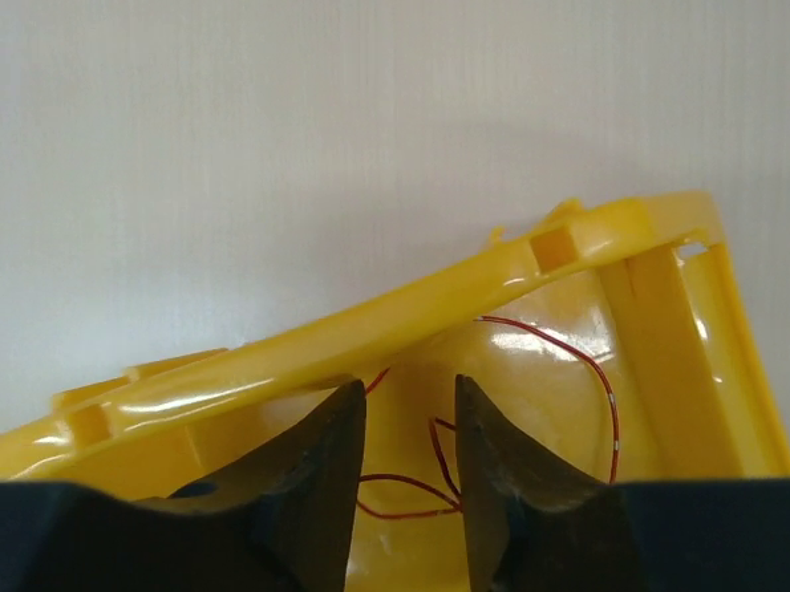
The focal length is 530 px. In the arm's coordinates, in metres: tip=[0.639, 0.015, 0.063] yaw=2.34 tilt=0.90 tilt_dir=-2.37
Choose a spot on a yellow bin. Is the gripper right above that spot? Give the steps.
Yellow bin: at (627, 279)
Going straight down, the gripper lands at: (411, 384)
Error right in the picture ≈ 0.063 m
Error up in the picture ≈ 0.031 m
Picture right, in the arm's axes = (cos(yaw), sin(yaw)) = (cos(2.34), sin(2.34)) = (-0.696, 0.718)
Picture up, in the arm's axes = (-sin(yaw), cos(yaw)) = (-0.718, -0.696)
Move = error right × picture right + error up × picture up = 0.063 × (-0.696, 0.718) + 0.031 × (-0.718, -0.696) = (-0.066, 0.024) m
Target = tip + move = (0.639, 0.015) + (-0.066, 0.024) = (0.573, 0.039) m
Distance to move = √((-0.066)² + 0.024²) = 0.070 m
Lined up (within 0.02 m)? 0.070 ≥ 0.02, so no
